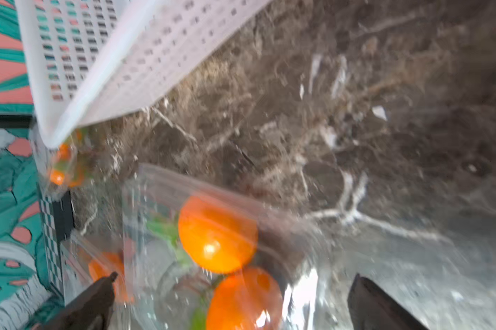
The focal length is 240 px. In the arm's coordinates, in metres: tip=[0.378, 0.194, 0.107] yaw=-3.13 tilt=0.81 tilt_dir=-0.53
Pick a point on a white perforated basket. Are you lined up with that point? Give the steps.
White perforated basket: pixel (139, 8)
Going straight down, the gripper lands at: (323, 222)
Error right in the picture ≈ -0.035 m
Error up in the picture ≈ 0.105 m
Picture right, in the arm's axes = (cos(yaw), sin(yaw)) = (cos(-3.13), sin(-3.13)) = (-1.000, -0.012)
Picture up, in the arm's axes = (-sin(yaw), cos(yaw)) = (0.012, -1.000)
Move = error right · picture right + error up · picture up = -0.035 · (-1.000, -0.012) + 0.105 · (0.012, -1.000) = (0.036, -0.105) m
Goal = tip + move = (0.378, 0.194) + (0.036, -0.105) = (0.414, 0.089) m
Distance to move = √(0.036² + (-0.105)²) = 0.111 m
Lined up (within 0.02 m)? 0.111 ≥ 0.02, so no
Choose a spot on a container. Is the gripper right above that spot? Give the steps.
Container: pixel (225, 267)
Going straight down, the gripper lands at: (323, 222)
Error right in the picture ≈ -0.055 m
Error up in the picture ≈ -0.035 m
Picture right, in the arm's axes = (cos(yaw), sin(yaw)) = (cos(-3.13), sin(-3.13)) = (-1.000, -0.012)
Picture up, in the arm's axes = (-sin(yaw), cos(yaw)) = (0.012, -1.000)
Move = error right · picture right + error up · picture up = -0.055 · (-1.000, -0.012) + (-0.035) · (0.012, -1.000) = (0.055, 0.036) m
Goal = tip + move = (0.378, 0.194) + (0.055, 0.036) = (0.433, 0.230) m
Distance to move = √(0.055² + 0.036²) = 0.066 m
Lined up (within 0.02 m)? 0.066 ≥ 0.02, so no
